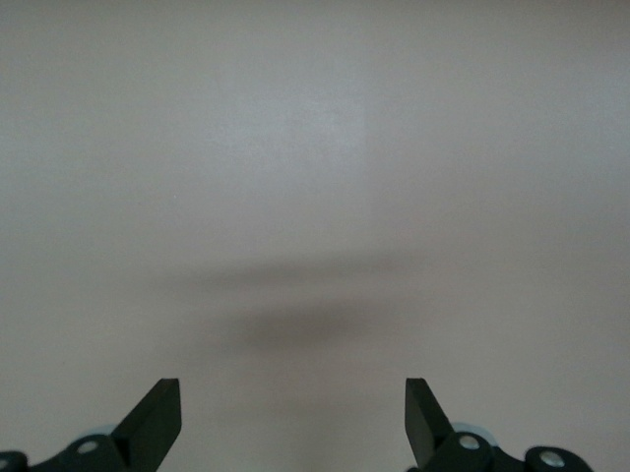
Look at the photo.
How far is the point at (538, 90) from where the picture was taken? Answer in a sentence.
In this image, the depth of the point at (538, 90) is roughly 21.0 in.
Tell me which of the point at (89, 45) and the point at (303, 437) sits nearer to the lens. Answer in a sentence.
Comparing the point at (89, 45) and the point at (303, 437), the smaller distance from the camera belongs to the point at (89, 45).
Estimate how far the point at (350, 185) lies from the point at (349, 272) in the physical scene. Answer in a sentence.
The distance from the point at (349, 272) to the point at (350, 185) is 4.9 in.
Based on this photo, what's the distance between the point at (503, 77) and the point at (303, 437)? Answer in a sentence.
A string stretched from the point at (503, 77) to the point at (303, 437) would measure 23.8 in.
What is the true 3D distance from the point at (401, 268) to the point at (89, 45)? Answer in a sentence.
The direct distance between the point at (401, 268) and the point at (89, 45) works out to 20.4 in.
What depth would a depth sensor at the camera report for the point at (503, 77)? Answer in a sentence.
From the look of it, the point at (503, 77) is 20.8 in from the camera.
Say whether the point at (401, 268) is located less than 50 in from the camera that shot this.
Yes
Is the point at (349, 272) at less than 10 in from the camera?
No
